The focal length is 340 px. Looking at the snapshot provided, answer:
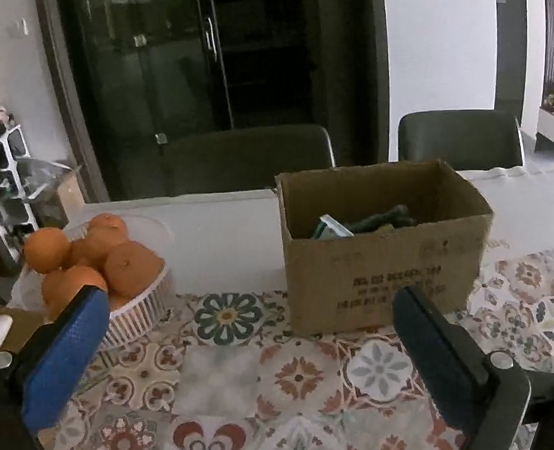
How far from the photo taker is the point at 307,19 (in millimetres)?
1383

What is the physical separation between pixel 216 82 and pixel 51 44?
0.850 metres

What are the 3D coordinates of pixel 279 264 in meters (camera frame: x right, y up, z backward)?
(0.004, -0.062, -0.528)

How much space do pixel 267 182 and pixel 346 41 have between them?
1.106 metres

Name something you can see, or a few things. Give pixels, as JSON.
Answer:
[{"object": "oranges", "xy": [87, 258]}]

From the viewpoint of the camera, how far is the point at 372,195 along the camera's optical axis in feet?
1.512

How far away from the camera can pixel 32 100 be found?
53.25 inches

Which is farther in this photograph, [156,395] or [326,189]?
[326,189]

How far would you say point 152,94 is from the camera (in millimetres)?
1491

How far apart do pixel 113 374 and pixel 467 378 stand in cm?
42.2

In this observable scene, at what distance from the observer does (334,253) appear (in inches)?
12.98

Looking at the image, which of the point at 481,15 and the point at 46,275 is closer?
the point at 46,275

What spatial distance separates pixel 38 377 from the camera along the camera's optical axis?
6.4 cm

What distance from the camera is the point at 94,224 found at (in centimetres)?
49.9

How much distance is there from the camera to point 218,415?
0.329m

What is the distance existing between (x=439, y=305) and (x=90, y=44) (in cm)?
174.2

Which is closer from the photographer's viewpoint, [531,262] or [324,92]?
[531,262]

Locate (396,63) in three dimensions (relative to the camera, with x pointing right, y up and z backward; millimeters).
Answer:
(531, 684, -1306)
